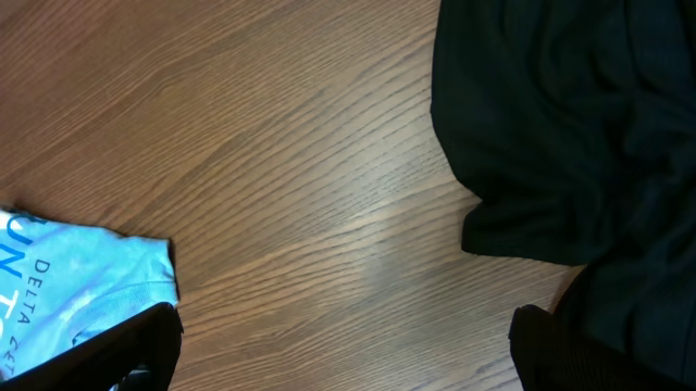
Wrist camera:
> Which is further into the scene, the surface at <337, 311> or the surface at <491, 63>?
surface at <337, 311>
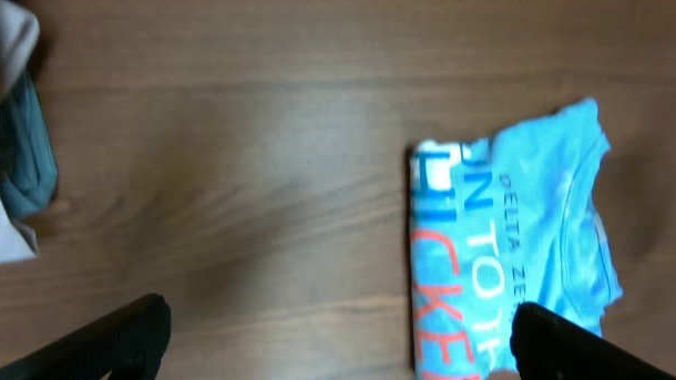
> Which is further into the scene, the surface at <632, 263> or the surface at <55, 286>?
surface at <632, 263>
